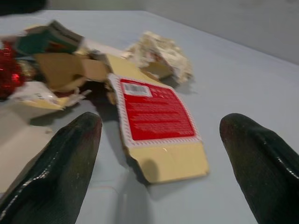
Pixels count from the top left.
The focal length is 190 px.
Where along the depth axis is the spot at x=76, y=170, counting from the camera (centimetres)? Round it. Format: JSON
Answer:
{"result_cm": 7}
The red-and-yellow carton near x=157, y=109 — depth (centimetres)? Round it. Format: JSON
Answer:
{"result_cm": 20}
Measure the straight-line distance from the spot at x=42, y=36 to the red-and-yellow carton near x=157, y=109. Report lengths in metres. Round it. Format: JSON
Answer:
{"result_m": 0.18}
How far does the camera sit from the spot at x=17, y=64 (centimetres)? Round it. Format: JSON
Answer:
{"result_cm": 22}
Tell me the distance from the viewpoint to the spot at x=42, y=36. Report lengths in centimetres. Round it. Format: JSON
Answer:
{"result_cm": 24}
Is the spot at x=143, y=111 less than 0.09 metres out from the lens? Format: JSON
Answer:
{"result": false}
